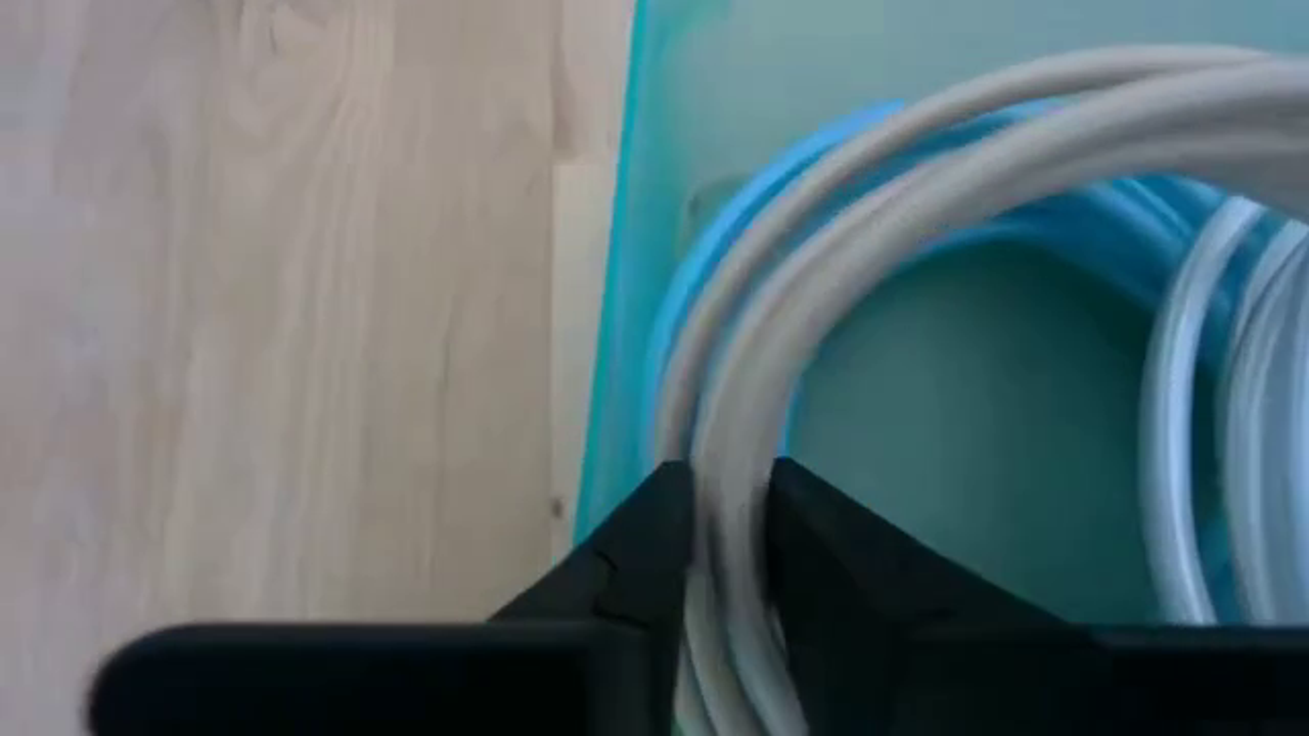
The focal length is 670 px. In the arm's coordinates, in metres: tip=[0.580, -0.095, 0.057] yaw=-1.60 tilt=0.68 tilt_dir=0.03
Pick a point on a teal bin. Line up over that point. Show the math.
Teal bin: pixel (966, 418)
Going straight down, the gripper lands at: (721, 484)
Offset right in the picture ≈ 0.054 m
Offset up in the picture ≈ 0.018 m
Picture right, in the arm's axes = (cos(yaw), sin(yaw)) = (cos(-1.60), sin(-1.60)) = (-0.029, -1.000)
Picture up, in the arm's axes = (-sin(yaw), cos(yaw)) = (1.000, -0.029)
Move = offset right × picture right + offset up × picture up = 0.054 × (-0.029, -1.000) + 0.018 × (1.000, -0.029) = (0.016, -0.055) m
Goal = tip + move = (0.580, -0.095) + (0.016, -0.055) = (0.596, -0.150) m
Length of the move = √(0.016² + (-0.055)²) = 0.057 m
Lined up before the move (within 0.02 m)? 0.057 ≥ 0.02, so no
